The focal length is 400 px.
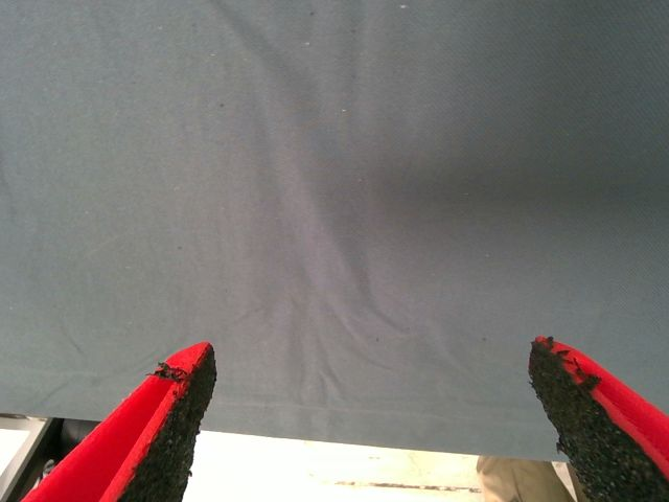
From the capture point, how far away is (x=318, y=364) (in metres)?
0.256

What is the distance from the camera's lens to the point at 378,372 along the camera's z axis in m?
0.258

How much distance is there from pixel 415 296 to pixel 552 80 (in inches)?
4.68

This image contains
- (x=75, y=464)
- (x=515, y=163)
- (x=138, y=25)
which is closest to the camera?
(x=75, y=464)

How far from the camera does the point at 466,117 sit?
0.159m

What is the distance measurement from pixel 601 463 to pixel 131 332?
9.76 inches

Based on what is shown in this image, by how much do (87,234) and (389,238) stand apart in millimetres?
153

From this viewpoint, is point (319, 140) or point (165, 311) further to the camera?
point (165, 311)

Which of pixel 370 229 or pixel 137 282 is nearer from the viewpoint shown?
pixel 370 229

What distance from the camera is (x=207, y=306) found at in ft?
0.750

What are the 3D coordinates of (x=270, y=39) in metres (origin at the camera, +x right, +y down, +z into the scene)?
(-0.026, -0.075, 0.146)

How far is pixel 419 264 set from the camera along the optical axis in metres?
0.203

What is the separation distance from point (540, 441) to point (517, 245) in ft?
0.621

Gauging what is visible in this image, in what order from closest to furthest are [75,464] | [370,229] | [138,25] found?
[75,464] → [138,25] → [370,229]

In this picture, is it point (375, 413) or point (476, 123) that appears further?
point (375, 413)

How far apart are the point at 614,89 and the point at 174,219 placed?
195 mm

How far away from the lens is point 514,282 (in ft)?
0.683

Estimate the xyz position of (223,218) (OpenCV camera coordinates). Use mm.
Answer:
(-56, -13, 192)

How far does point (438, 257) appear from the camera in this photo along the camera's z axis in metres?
0.201

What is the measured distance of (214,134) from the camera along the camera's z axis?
0.168 m

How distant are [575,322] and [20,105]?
0.949ft

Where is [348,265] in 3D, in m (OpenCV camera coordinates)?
(0.004, 0.010, 0.206)

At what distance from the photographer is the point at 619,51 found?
14.2cm
